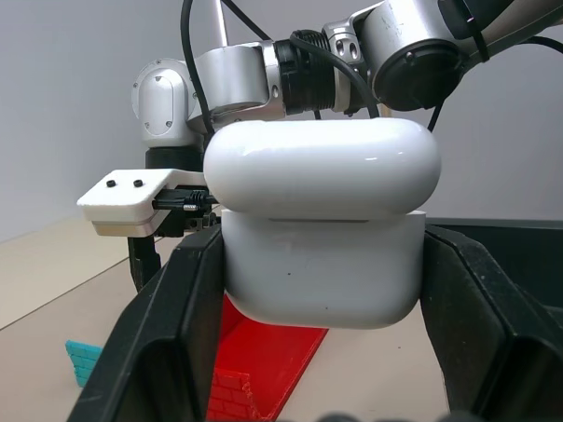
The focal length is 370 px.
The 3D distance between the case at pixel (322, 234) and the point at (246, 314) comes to 3 cm.
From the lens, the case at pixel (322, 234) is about 9 cm away.
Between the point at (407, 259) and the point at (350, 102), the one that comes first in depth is the point at (407, 259).
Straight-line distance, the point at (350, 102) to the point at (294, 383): 21 cm.
